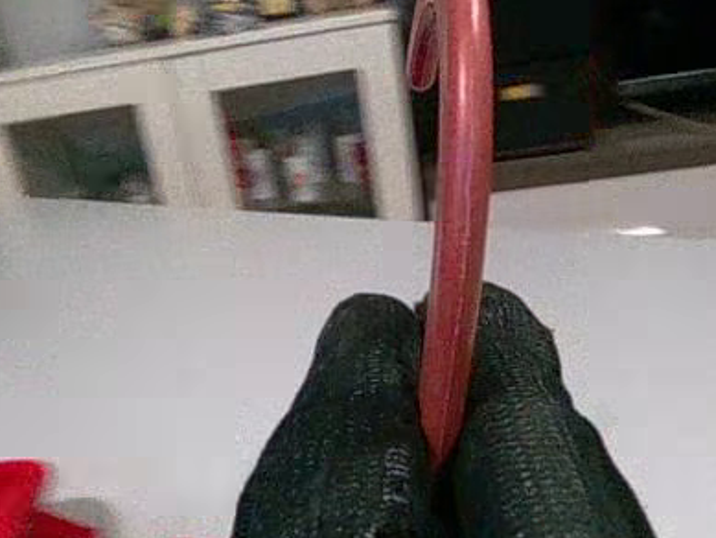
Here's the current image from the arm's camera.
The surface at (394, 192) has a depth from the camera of 119.1 centimeters.
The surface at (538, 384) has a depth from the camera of 7.1 centimeters.
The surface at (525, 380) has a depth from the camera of 7.1 centimeters.
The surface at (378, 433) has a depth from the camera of 6.3 centimeters.
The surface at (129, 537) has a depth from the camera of 35.3 centimeters.
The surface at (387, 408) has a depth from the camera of 6.7 centimeters.
